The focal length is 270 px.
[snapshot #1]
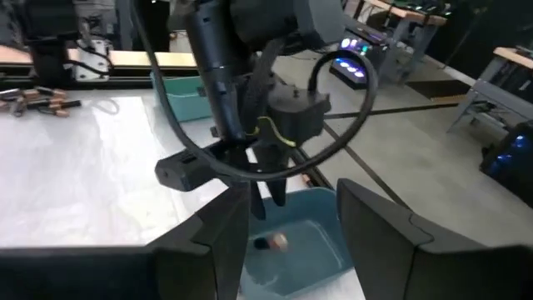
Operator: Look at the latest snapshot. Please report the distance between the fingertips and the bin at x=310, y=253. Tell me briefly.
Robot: Something like 268 mm.
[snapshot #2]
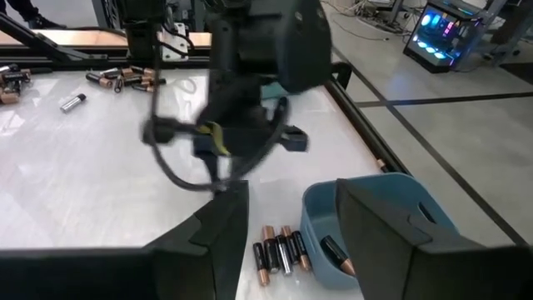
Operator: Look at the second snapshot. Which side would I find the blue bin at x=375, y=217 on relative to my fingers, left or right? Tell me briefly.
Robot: Pretty sure it's right.
